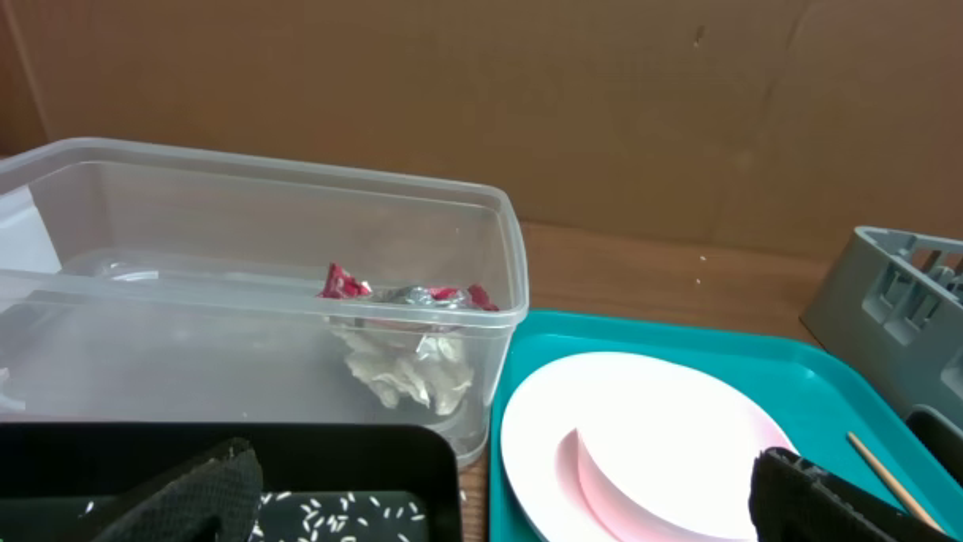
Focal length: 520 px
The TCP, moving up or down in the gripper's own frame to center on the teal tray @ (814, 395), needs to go 18.7 centimetres down.
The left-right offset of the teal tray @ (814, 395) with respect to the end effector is 24.7 centimetres to the right.
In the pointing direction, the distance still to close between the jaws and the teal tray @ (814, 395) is 26.1 centimetres.
